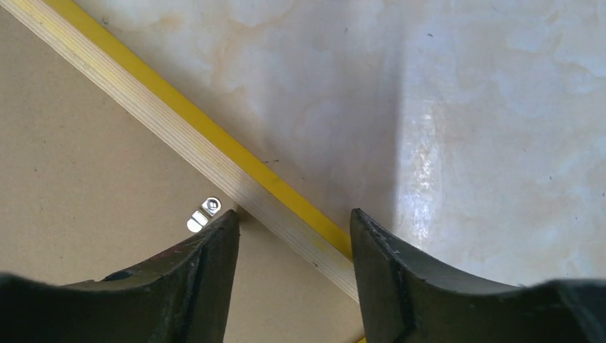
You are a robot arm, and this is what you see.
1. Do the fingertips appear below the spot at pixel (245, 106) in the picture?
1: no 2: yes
2: yes
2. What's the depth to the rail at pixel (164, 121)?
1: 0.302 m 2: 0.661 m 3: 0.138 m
3: 0.138 m
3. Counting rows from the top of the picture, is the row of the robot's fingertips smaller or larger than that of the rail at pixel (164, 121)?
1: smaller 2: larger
2: larger
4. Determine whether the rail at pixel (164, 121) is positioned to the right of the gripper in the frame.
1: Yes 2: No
2: No
